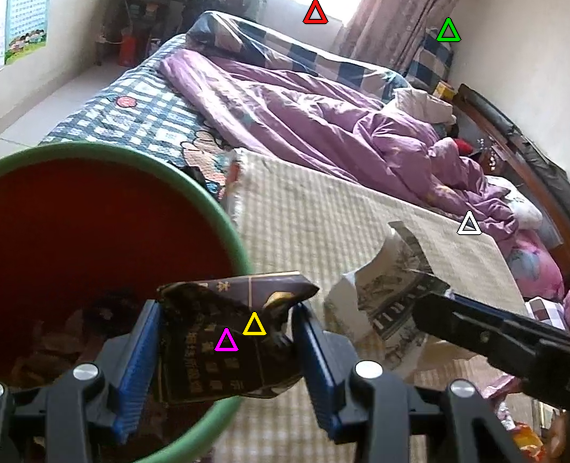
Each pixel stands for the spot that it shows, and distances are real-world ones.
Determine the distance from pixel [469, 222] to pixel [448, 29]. 229.5 cm.
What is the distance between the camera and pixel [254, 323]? 10.5 cm.
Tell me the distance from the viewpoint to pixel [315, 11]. 234.1 cm.
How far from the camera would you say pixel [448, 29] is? 231.4 cm.
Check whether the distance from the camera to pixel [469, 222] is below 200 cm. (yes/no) Yes.
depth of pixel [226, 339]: 10.3 cm.
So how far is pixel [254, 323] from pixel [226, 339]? 1.1 cm.
